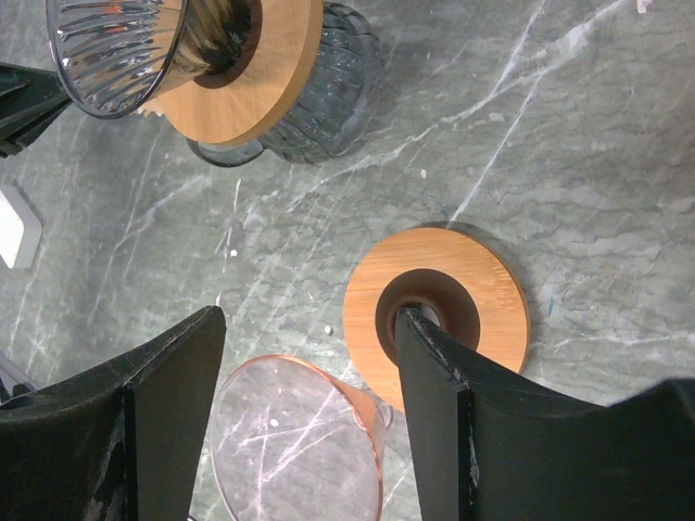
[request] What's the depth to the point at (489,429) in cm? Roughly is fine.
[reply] About 7 cm
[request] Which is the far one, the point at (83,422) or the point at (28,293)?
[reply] The point at (28,293)
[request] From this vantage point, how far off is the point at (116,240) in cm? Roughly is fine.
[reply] About 49 cm
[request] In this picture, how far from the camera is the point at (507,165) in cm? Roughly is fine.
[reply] About 28 cm
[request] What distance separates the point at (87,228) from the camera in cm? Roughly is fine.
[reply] About 52 cm
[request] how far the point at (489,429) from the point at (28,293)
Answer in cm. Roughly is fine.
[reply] About 69 cm
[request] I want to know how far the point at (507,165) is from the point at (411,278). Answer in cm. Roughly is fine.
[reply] About 9 cm
